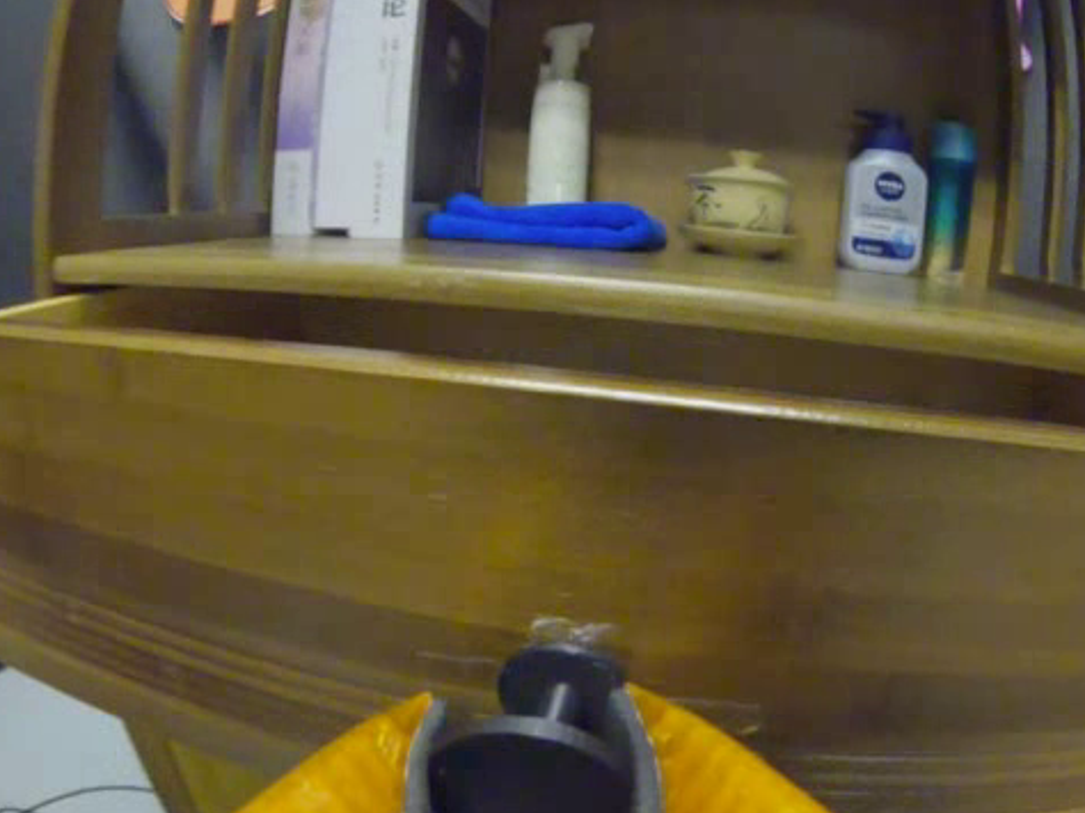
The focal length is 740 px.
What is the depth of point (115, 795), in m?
0.741
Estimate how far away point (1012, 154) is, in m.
0.448
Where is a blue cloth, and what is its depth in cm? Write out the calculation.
Location: (474, 223)
Edge pixels: (432, 217), (662, 229)
Apparent span = sqrt((662 - 432)^2 + (229 - 217)^2) = 230 px
Real span: about 14.1 cm
Depth = focal length * real span / apparent span = 740 * 14.1 / 230 = 45.4 cm
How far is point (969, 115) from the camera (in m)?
0.472
